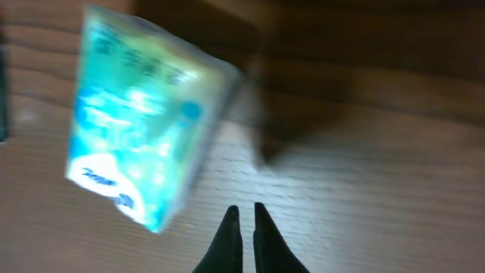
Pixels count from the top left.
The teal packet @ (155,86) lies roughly 5.9cm from the fingertips.
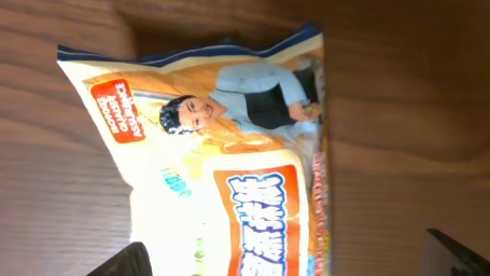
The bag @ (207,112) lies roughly 8.0cm from the fingertips.
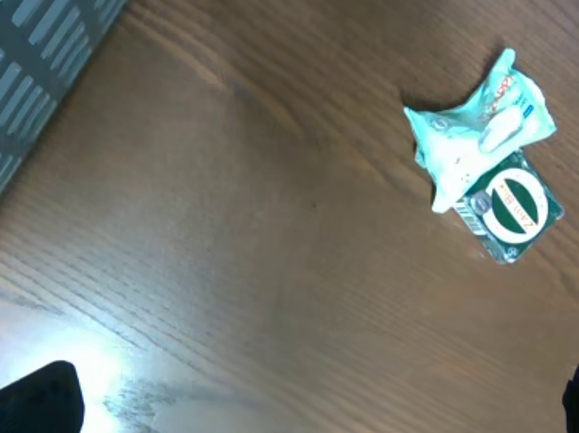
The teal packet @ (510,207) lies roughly 31.8cm from the fingertips.
